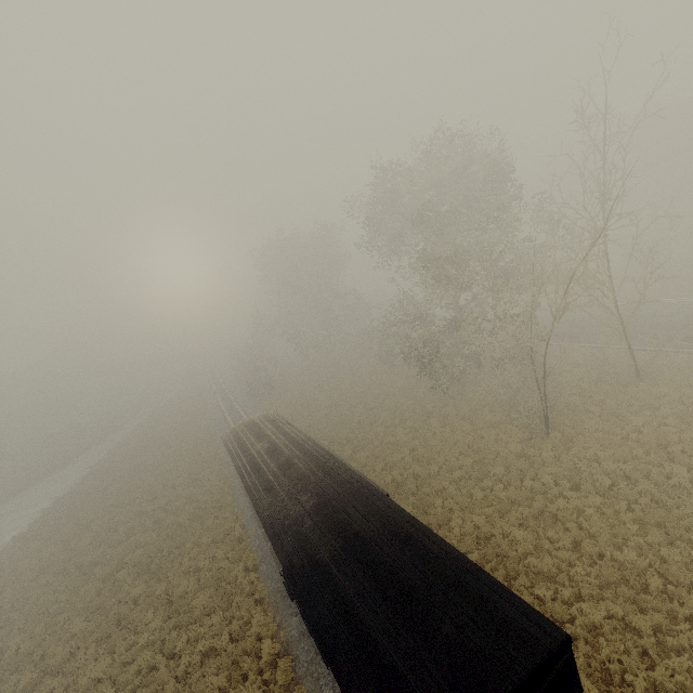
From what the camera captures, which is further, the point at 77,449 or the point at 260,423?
the point at 77,449

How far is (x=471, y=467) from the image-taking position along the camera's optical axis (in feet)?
61.4

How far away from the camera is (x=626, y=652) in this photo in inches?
374

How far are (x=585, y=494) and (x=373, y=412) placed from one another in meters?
16.5

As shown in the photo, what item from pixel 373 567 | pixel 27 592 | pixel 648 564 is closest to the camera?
pixel 373 567

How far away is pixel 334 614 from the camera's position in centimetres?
735

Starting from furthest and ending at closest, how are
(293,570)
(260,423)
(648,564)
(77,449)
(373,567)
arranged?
(77,449)
(260,423)
(648,564)
(293,570)
(373,567)

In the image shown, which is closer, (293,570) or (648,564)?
(293,570)

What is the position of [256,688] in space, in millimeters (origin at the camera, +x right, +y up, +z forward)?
(-2995, -11315, 11477)

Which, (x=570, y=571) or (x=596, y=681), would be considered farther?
(x=570, y=571)

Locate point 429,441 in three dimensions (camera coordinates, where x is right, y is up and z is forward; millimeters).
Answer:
(5379, -6152, 22500)

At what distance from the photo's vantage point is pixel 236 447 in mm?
17922

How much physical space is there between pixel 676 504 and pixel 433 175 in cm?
2230

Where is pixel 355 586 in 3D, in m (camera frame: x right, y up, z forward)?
(0.20, -5.32, 7.68)

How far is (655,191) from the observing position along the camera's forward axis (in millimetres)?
32062

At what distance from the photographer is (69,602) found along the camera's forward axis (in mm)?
19375

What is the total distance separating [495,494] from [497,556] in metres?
3.17

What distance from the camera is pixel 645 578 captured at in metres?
10.9
